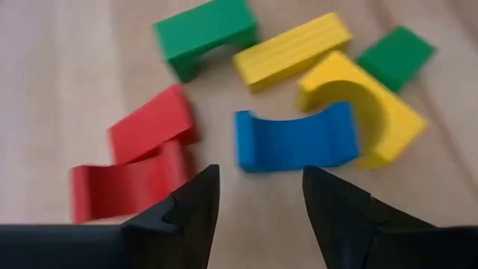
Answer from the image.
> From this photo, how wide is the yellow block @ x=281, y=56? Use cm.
Looks like 2.6 cm.
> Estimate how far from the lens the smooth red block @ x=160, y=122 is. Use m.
Depth: 0.141 m.
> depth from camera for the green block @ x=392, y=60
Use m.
It's about 0.140 m away.
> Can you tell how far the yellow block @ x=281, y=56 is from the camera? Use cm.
Roughly 15.2 cm.
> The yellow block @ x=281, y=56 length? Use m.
It's about 0.073 m long.
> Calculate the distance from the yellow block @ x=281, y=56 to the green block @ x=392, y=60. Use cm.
Best guess: 6.5 cm.
